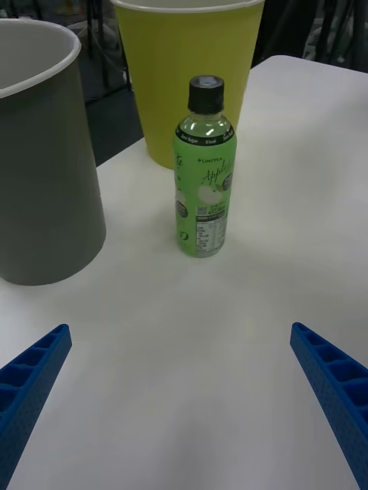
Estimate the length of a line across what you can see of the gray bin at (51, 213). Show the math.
Real span ≈ 27.6 cm
Edge pixels: (52, 24), (52, 282)
Span in pixels = 282 - 24 = 258 px
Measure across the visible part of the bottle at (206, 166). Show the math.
Real span ≈ 5.8 cm
Edge pixels: (174, 166), (233, 166)
Span in pixels = 233 - 174 = 59 px
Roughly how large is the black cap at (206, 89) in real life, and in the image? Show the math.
Real span ≈ 3.3 cm
Edge pixels: (205, 114), (207, 75)
Span in pixels = √((207 - 205)² + (114 - 75)²) = 39 px
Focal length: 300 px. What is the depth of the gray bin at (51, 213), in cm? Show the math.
Distance = focal length · real span / span in pixels = 300 · 27.6 / 258 = 32.1 cm
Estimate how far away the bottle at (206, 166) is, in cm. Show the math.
Distance = focal length · real span / span in pixels = 300 · 5.8 / 59 = 29.5 cm
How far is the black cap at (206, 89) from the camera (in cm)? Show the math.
Distance = focal length · real span / span in pixels = 300 · 3.3 / 39 = 25.4 cm
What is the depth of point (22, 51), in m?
0.328
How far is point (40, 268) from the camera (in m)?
0.347
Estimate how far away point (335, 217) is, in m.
0.434
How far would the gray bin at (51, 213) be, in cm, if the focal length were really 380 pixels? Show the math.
Distance = focal length · real span / span in pixels = 380 · 27.6 / 258 = 40.7 cm
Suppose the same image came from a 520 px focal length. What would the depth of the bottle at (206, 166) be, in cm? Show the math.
Distance = focal length · real span / span in pixels = 520 · 5.8 / 59 = 51.1 cm
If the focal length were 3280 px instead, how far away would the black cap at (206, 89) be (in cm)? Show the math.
Distance = focal length · real span / span in pixels = 3280 · 3.3 / 39 = 277.5 cm
